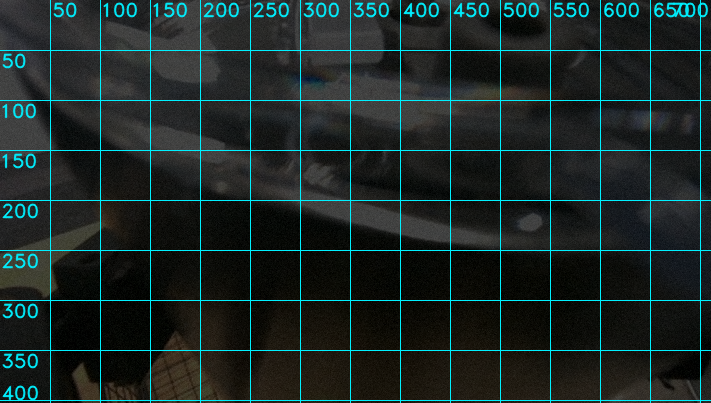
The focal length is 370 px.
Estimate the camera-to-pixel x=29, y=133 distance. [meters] Roughly 1.49 meters from the viewpoint.
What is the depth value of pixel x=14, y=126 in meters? It's 1.44 meters away.
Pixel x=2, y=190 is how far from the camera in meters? Estimated at 1.44 meters.
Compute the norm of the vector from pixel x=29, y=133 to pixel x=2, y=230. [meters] approx 0.45 meters
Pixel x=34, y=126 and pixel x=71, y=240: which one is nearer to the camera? The nearer one is pixel x=71, y=240.
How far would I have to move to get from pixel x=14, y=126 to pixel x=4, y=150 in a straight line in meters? 0.11 meters or so.
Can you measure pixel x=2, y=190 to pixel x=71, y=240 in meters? Around 1.51 meters, point to point.
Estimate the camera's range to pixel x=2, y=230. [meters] 1.28 meters or so.
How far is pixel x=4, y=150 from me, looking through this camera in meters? It's 1.46 meters away.
